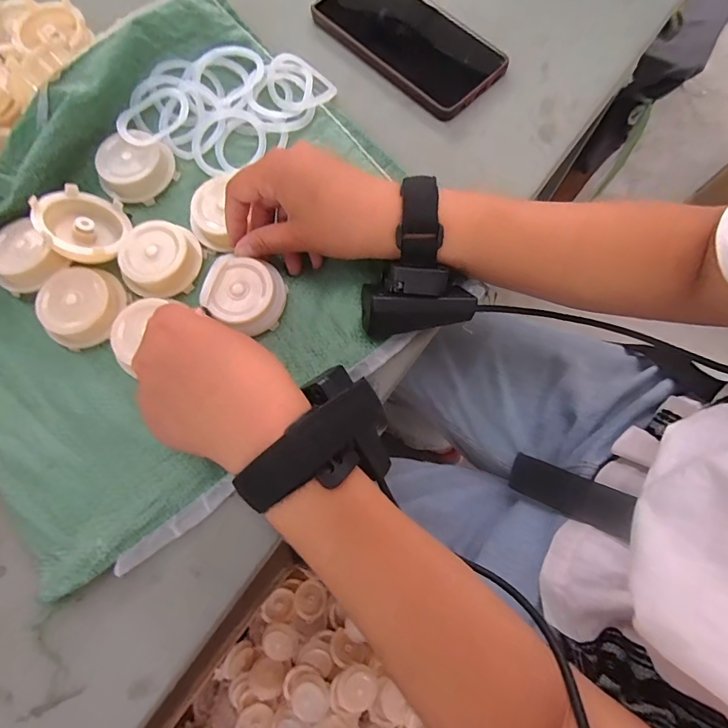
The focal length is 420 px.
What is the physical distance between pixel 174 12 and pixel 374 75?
16.6cm

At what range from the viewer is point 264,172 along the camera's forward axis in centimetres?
25.1

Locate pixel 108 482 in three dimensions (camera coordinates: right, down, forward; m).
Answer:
(-0.163, 0.076, 0.270)

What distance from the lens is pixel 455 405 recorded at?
0.456 meters

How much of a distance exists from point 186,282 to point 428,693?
0.945ft

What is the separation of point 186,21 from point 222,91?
5.8 centimetres

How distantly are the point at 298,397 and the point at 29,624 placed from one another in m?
0.218

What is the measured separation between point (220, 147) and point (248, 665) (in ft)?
2.552

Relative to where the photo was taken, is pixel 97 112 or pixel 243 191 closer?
pixel 243 191

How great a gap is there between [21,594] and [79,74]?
13.98 inches

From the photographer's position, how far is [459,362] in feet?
1.485

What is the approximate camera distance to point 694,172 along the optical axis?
1.082 metres

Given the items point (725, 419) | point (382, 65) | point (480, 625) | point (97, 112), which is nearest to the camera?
point (480, 625)

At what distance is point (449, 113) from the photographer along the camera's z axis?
340 millimetres

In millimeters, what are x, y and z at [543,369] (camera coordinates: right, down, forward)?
(172, 5, 406)

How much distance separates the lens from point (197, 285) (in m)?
0.309

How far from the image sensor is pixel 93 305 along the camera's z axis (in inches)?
11.47

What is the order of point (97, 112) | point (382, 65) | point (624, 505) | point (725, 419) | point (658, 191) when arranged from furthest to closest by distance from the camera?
point (658, 191), point (382, 65), point (97, 112), point (624, 505), point (725, 419)

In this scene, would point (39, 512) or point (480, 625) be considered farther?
point (39, 512)

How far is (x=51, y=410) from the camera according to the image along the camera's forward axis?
11.22 inches

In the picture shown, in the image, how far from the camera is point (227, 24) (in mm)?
353

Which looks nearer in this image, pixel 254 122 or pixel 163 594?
pixel 163 594

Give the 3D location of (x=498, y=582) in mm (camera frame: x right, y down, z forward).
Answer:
(86, 140, 270)
